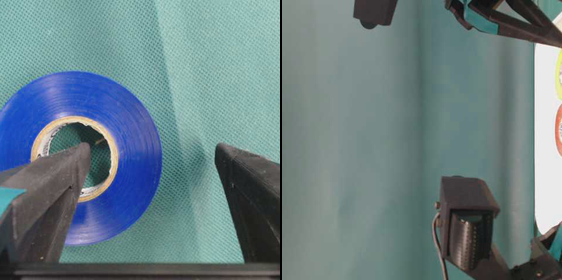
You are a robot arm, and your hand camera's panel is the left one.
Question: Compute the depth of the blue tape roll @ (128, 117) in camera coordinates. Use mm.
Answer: The depth is 157 mm.

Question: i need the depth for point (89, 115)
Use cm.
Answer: Depth: 15.7 cm.

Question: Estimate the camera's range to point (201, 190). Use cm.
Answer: I'd say 17.7 cm.

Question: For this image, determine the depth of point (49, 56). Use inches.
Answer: It's 6.8 in away.

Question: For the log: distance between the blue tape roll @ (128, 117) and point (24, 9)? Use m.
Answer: My estimate is 0.073 m.

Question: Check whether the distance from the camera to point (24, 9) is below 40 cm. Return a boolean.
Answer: True

